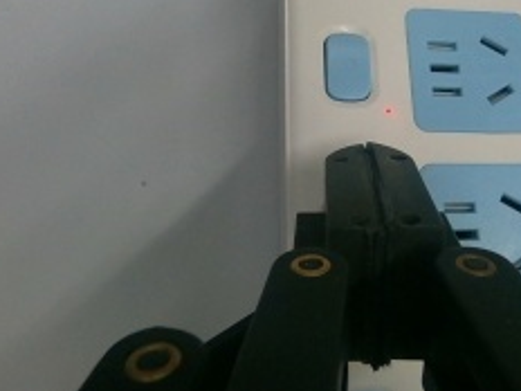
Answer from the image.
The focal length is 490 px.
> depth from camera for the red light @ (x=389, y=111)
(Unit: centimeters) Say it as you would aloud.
Twelve centimetres
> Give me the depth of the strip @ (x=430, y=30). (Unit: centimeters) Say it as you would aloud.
Thirteen centimetres
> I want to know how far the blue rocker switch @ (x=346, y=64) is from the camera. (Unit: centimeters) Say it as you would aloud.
Twelve centimetres
